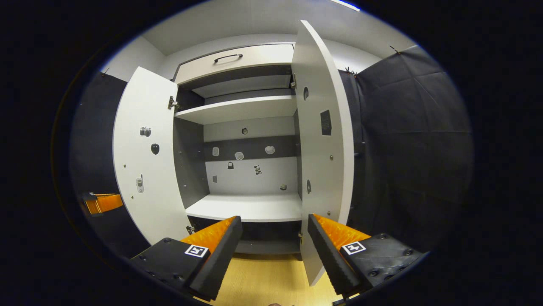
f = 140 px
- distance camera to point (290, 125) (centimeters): 67.9
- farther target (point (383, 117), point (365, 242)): point (383, 117)
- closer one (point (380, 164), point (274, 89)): point (274, 89)
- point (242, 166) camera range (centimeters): 70.7
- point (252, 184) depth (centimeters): 71.2
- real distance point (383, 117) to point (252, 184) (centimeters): 105.3
